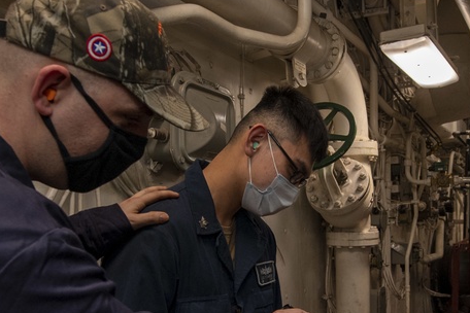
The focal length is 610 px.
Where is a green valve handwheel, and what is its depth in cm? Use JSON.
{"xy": [336, 137], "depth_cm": 199.0}
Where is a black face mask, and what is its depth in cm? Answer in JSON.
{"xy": [100, 157], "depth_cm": 82.8}
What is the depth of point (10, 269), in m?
0.607
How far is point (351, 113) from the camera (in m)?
2.043
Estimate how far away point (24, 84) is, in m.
0.752
